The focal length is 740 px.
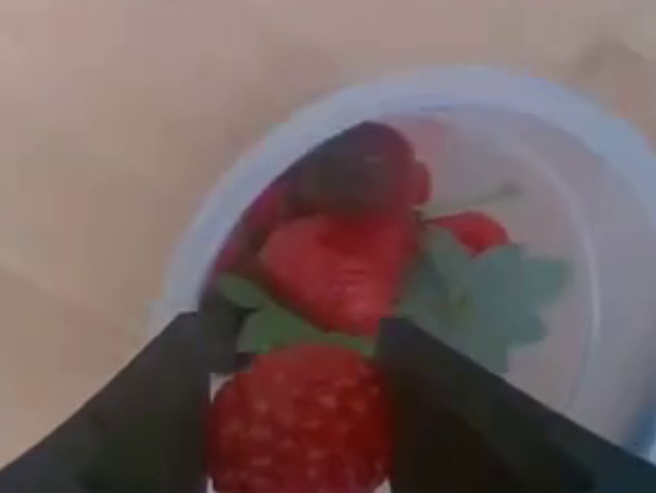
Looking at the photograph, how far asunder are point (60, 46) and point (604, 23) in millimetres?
152

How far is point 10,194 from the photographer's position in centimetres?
18.3

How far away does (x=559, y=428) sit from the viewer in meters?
0.074

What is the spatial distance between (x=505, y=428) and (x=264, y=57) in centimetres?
14.4

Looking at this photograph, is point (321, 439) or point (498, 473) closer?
point (498, 473)

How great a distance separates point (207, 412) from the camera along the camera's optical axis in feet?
0.291

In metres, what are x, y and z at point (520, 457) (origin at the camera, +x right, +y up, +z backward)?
(0.017, -0.019, -0.067)

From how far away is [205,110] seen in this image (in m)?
0.193

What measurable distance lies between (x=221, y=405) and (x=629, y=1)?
186 millimetres

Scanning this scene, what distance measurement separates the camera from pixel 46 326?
7.47 inches

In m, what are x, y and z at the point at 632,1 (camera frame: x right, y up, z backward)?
(0.086, 0.070, -0.221)

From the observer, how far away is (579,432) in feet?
0.240

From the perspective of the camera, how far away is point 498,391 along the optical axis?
3.20 inches

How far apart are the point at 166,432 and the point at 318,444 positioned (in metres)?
0.026

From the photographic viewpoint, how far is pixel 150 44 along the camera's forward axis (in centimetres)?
18.7

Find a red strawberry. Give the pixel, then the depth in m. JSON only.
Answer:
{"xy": [298, 439], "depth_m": 0.088}

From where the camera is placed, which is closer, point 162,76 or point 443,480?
point 443,480

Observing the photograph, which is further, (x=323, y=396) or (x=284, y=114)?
(x=284, y=114)

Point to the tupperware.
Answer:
[643,282]
